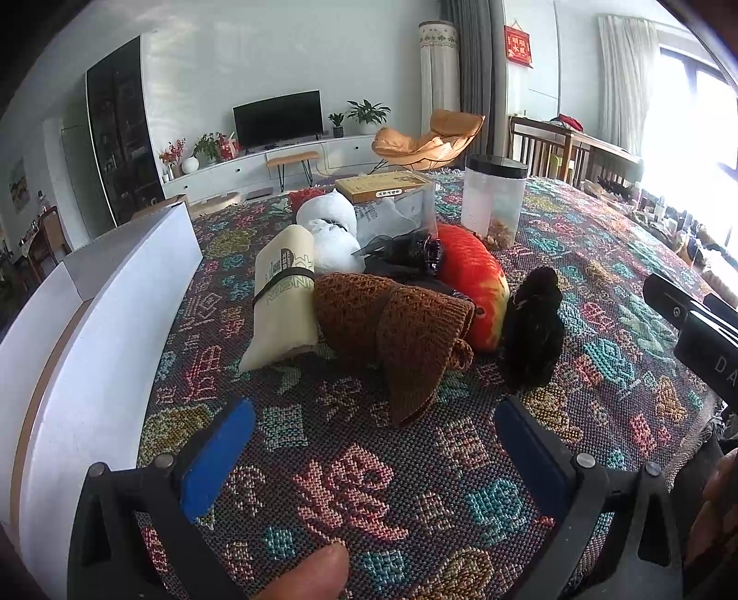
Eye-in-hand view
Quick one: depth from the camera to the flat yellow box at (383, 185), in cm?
53.4 cm.
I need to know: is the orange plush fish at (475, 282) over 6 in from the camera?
Yes.
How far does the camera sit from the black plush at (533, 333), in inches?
7.6 in.
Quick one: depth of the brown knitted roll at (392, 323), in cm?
16.5 cm.
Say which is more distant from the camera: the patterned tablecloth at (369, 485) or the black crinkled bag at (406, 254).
The black crinkled bag.
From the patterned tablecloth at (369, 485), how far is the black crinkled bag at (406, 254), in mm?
191 mm.
